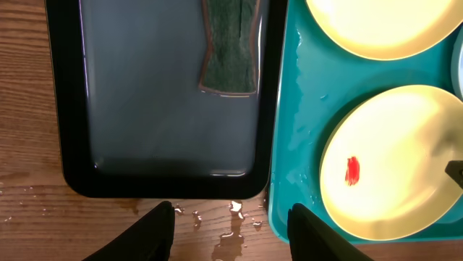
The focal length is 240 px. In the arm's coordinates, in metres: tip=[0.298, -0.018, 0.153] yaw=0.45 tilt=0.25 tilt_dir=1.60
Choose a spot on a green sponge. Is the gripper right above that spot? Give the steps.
Green sponge: at (228, 77)
Going straight down, the gripper lands at: (216, 129)
Gap right in the image: about 0.011 m
Gap up in the image: about 0.053 m
Image right, in the arm's axes = (cos(yaw), sin(yaw)) = (cos(0.45), sin(0.45)) = (0.900, 0.435)
Image up, in the arm's axes = (-sin(yaw), cos(yaw)) = (-0.435, 0.900)
Move = gap right * image right + gap up * image up = 0.011 * (0.900, 0.435) + 0.053 * (-0.435, 0.900) = (-0.013, 0.052) m
Target = tip + move = (0.298, -0.018) + (-0.013, 0.052) = (0.285, 0.034) m
Length of the move = sqrt((-0.013)^2 + 0.052^2) = 0.054 m
Lined up (within 0.02 m)? 0.054 >= 0.02, so no
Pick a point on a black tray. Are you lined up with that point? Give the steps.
Black tray: at (139, 177)
Going straight down, the gripper lands at: (216, 129)
Gap right in the image: about -0.082 m
Gap up in the image: about -0.051 m
Image right, in the arm's axes = (cos(yaw), sin(yaw)) = (cos(0.45), sin(0.45)) = (0.900, 0.435)
Image up, in the arm's axes = (-sin(yaw), cos(yaw)) = (-0.435, 0.900)
Move = gap right * image right + gap up * image up = -0.082 * (0.900, 0.435) + (-0.051) * (-0.435, 0.900) = (-0.052, -0.082) m
Target = tip + move = (0.298, -0.018) + (-0.052, -0.082) = (0.246, -0.100) m
Length of the move = sqrt((-0.052)^2 + (-0.082)^2) = 0.097 m
Lined up (within 0.02 m)? 0.097 >= 0.02, so no
